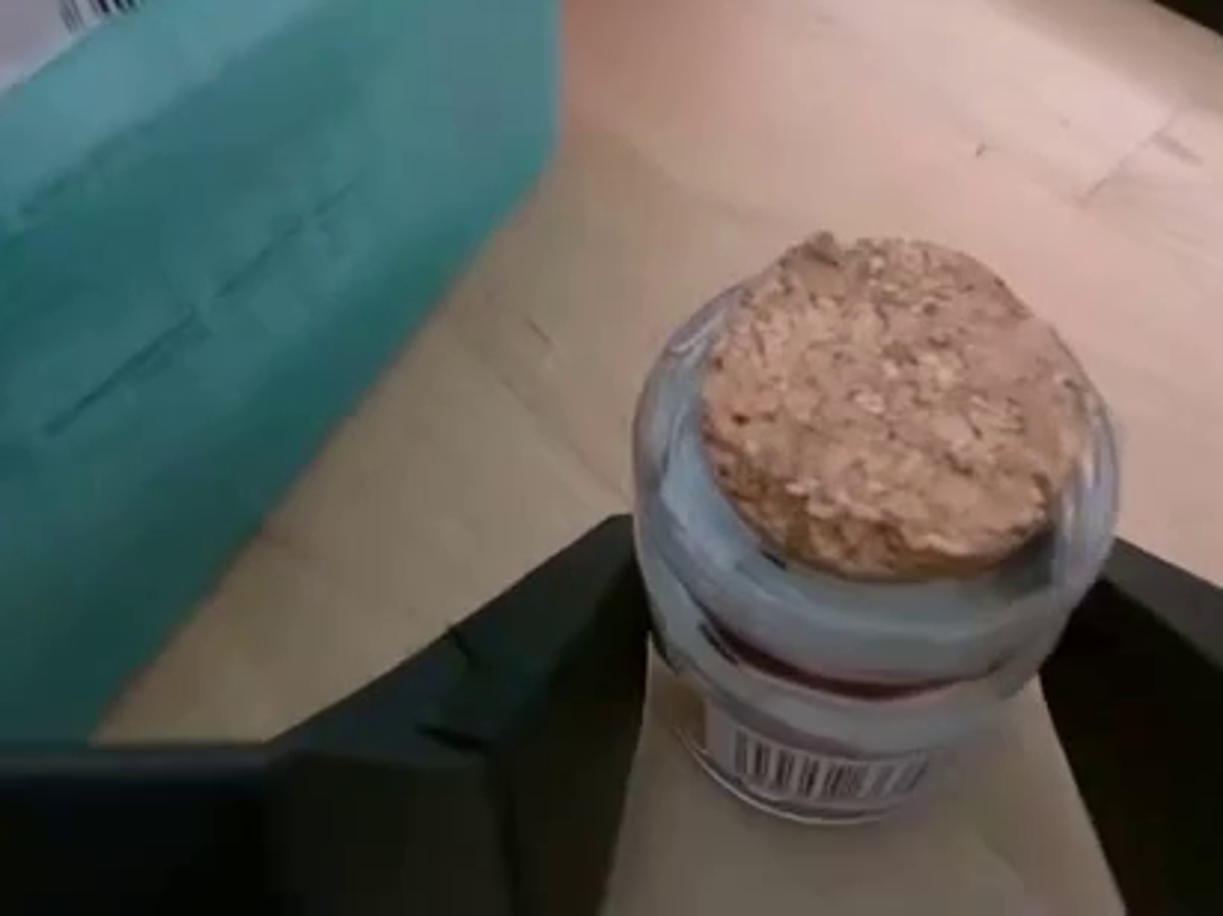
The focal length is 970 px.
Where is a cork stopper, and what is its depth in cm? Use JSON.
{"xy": [894, 423], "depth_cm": 6.9}
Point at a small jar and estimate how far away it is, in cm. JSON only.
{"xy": [840, 679], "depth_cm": 7.3}
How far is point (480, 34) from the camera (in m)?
0.126
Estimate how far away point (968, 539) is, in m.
0.060
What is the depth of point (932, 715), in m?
0.078
